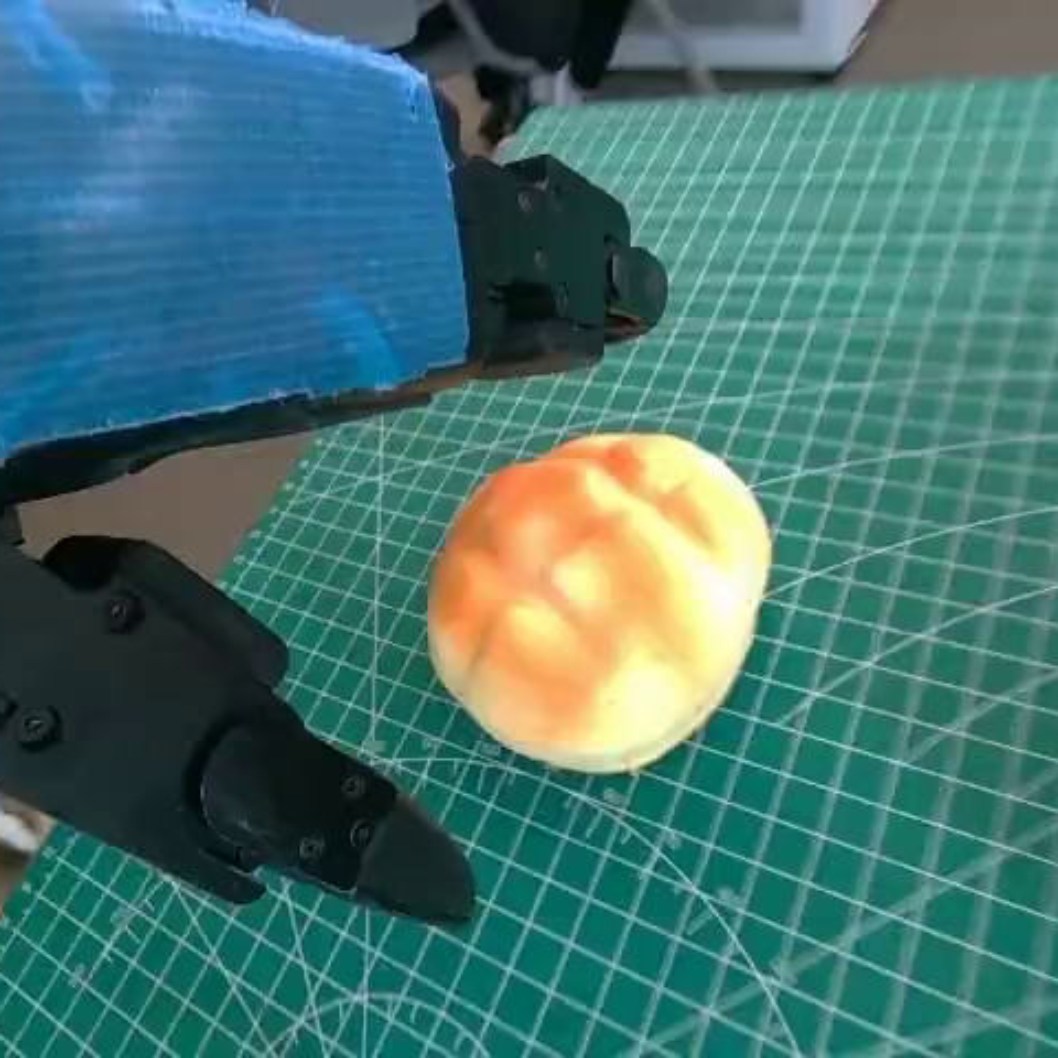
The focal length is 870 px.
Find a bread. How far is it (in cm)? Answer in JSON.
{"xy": [596, 600], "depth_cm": 16.7}
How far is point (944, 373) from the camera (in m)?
0.22
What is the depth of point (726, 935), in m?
0.17
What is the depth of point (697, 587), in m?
0.17
